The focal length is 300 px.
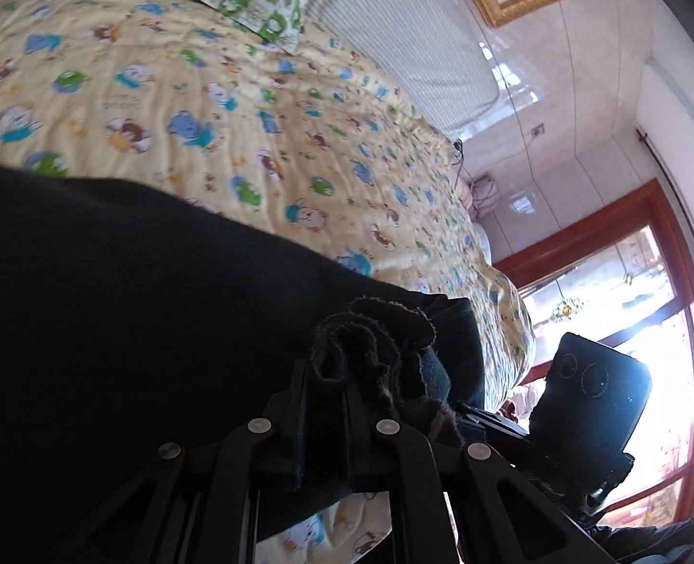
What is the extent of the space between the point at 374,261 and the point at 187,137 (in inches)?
6.79

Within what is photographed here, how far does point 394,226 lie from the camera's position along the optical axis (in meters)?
0.307

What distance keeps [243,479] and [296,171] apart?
23.9cm

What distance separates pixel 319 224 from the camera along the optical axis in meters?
0.228

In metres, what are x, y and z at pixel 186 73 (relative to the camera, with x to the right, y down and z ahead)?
(-0.122, -0.167, 0.167)

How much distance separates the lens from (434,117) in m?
0.745

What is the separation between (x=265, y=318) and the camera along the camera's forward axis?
0.122 metres

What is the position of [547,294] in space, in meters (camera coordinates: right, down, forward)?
(1.425, 0.073, 1.768)

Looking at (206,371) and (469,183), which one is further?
(469,183)

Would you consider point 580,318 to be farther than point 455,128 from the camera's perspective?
Yes

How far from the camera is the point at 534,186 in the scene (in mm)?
1644

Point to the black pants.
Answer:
[113,281]

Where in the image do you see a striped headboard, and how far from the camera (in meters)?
(408, 58), 0.548 meters

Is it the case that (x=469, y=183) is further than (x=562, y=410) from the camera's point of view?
Yes

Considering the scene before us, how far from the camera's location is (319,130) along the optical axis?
29.7 cm

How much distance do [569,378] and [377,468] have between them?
18.1 centimetres

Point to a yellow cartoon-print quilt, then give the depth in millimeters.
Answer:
(234, 126), 196 millimeters

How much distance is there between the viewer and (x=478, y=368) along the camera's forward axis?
196 mm

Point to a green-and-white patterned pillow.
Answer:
[244, 1]

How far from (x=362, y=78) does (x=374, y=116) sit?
0.134 meters

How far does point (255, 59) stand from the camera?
0.269 m
